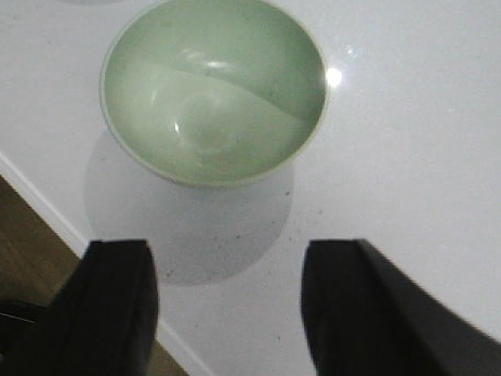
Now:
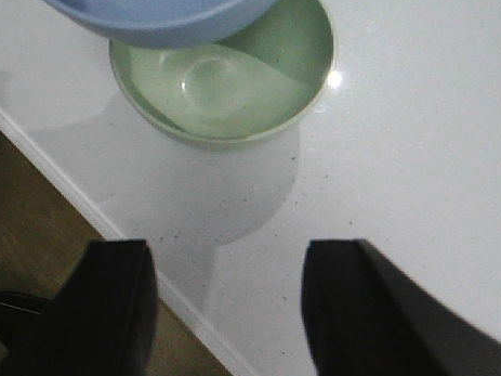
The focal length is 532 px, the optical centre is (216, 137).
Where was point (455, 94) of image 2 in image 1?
[448, 126]
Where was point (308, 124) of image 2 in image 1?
[302, 157]
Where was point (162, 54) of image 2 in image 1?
[154, 90]
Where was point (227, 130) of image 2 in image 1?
[220, 166]
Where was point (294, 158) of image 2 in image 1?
[288, 193]
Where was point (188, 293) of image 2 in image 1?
[182, 333]
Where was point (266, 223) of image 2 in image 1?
[259, 261]
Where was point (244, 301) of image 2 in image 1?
[237, 341]
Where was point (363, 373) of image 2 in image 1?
on the gripper
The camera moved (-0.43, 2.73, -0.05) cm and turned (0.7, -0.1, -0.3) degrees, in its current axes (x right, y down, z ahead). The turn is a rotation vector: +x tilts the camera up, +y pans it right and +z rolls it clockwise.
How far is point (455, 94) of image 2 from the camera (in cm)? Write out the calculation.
Same point in image 1: (448, 126)
Lens distortion: small
With the camera's turn undone = (448, 126) rotated by (-0.7, 0.1, 0.3) degrees = (449, 134)
Disparity in y = 134 - 94 = 40 px
Pixels from centre = 134 - 137 = -3 px
Depth = (focal length * move down - pixels from centre * move ahead) / disparity = (532 * 2.73 - (-3) * (-0.05)) / 40 = (1452.36 - 0.15) / 40 = 1452.21 / 40 = 36.3 cm
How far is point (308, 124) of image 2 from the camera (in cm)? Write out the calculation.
Same point in image 1: (302, 157)
Lens distortion: small
With the camera's turn undone = (302, 157) rotated by (-0.7, 0.1, 0.3) degrees = (303, 164)
Disparity in y = 164 - 124 = 40 px
Pixels from centre = 164 - 137 = 27 px
Depth = (focal length * move down - pixels from centre * move ahead) / disparity = (532 * 2.73 - 27 * (-0.05)) / 40 = (1452.36 - (-1.35)) / 40 = 1453.71 / 40 = 36.3 cm
